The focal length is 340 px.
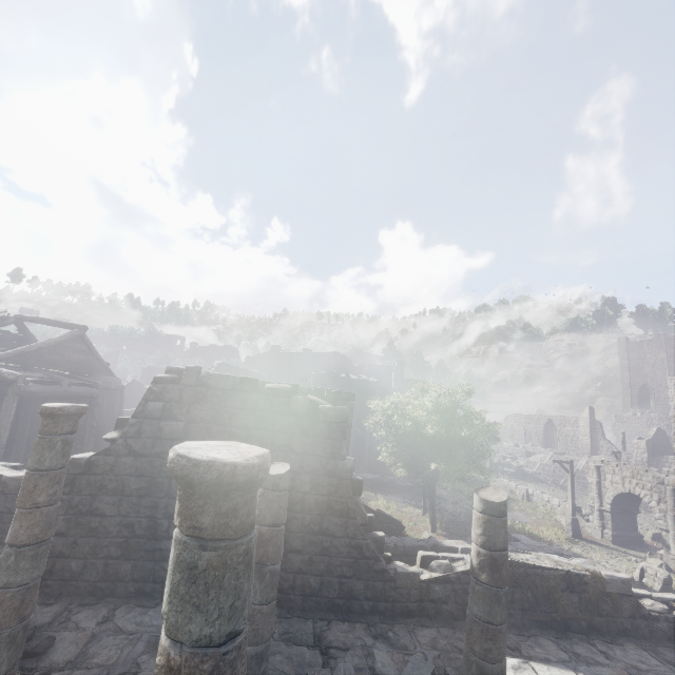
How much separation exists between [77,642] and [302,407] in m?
5.49

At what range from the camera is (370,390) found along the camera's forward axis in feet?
122

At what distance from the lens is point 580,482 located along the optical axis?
3503 cm

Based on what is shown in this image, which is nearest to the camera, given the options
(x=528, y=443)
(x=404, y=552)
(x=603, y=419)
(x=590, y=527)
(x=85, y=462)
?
(x=85, y=462)

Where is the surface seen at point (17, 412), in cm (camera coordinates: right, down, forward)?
(-1568, 369, 1653)

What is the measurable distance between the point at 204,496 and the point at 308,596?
7206 mm

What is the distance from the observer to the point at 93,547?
281 inches

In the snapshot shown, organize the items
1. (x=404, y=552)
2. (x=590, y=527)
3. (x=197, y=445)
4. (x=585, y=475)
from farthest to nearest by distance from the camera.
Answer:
(x=585, y=475), (x=590, y=527), (x=404, y=552), (x=197, y=445)

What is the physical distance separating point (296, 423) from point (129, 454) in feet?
12.4

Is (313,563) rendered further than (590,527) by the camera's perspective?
No

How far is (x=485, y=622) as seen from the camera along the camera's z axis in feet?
16.9

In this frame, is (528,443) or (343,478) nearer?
(343,478)

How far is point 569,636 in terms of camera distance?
7.46 m

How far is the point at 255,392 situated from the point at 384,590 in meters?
5.29

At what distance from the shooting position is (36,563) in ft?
15.9

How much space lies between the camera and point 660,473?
20.0 m

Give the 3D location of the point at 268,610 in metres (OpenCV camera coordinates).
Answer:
(-1.00, 3.95, 4.89)

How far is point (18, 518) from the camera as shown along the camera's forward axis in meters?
4.84

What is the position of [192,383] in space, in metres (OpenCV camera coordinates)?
(-3.43, 1.08, 7.97)

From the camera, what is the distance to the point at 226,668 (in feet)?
5.98

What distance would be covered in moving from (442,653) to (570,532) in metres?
21.5

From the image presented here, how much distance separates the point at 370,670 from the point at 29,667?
5395 mm

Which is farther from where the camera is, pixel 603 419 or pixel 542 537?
pixel 603 419
